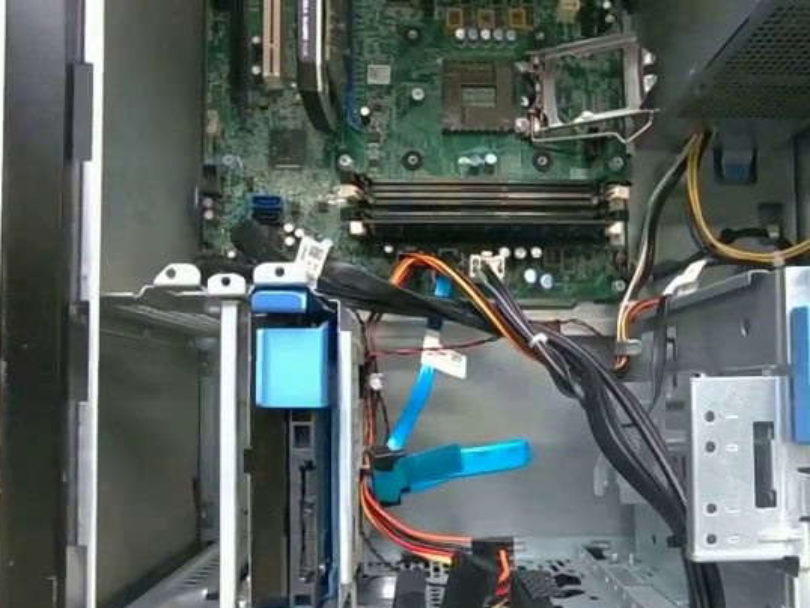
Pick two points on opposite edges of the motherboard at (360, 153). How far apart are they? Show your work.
Physical size ~ 24.2 cm
Endpoints: (205, 153), (627, 153)
Apparent size = 627 - 205 = 422 px
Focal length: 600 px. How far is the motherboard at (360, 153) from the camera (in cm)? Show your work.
Depth = focal length * physical size / apparent size = 600 * 24.2 / 422 = 34.4 cm
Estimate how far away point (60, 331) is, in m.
0.180
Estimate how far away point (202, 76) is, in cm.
34.4
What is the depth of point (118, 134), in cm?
22.2
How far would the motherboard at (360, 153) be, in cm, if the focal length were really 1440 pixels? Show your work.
Depth = focal length * physical size / apparent size = 1440 * 24.2 / 422 = 82.6 cm
